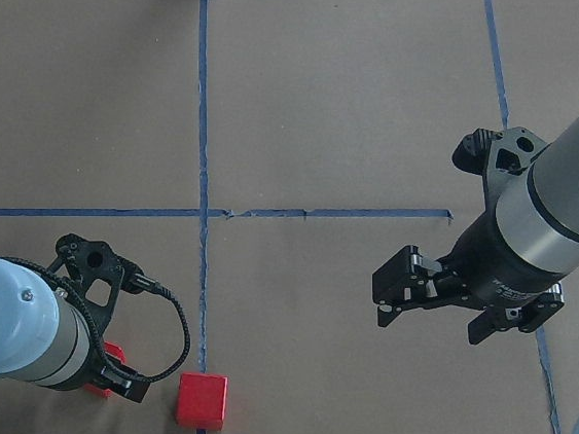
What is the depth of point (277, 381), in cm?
82.3
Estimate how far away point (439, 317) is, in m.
0.853
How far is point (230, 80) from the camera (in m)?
0.970
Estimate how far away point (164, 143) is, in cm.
93.3
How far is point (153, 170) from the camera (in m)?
0.922
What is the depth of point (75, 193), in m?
0.904
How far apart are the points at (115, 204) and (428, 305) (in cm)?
44.2
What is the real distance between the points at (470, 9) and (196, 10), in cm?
38.6
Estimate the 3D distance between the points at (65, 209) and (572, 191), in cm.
61.3
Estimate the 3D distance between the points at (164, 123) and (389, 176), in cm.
29.9
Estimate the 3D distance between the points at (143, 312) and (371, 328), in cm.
27.0
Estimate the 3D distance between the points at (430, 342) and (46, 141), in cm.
54.3
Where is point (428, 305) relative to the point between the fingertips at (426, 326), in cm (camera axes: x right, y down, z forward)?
-1.8, -2.0, -6.9
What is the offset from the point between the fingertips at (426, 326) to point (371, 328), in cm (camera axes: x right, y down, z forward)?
-1.4, 0.9, 17.4
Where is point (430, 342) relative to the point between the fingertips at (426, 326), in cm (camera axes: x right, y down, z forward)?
5.3, 2.6, 16.6
